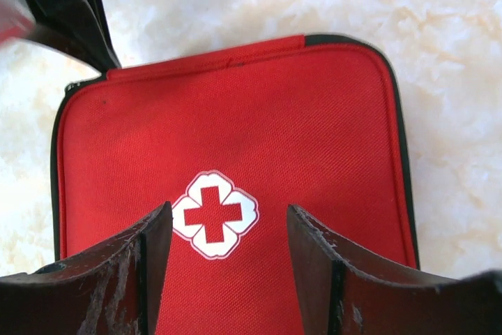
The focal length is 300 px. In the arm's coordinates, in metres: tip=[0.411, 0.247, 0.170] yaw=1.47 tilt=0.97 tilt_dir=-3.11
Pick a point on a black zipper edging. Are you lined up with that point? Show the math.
Black zipper edging: at (322, 38)
Where the gripper would land, going straight down: (245, 207)
Gap right in the image ≈ 0.053 m
Gap up in the image ≈ 0.114 m
Image right, in the arm's axes = (cos(yaw), sin(yaw)) = (cos(1.47), sin(1.47)) = (0.101, 0.995)
Image up, in the arm's axes = (-sin(yaw), cos(yaw)) = (-0.995, 0.101)
Move = gap right * image right + gap up * image up = 0.053 * (0.101, 0.995) + 0.114 * (-0.995, 0.101) = (-0.108, 0.064) m
New position = tip + move = (0.411, 0.247) + (-0.108, 0.064) = (0.303, 0.311) m
Length of the move = sqrt((-0.108)^2 + 0.064^2) = 0.126 m
Lined up (within 0.02 m)? 0.126 >= 0.02, so no
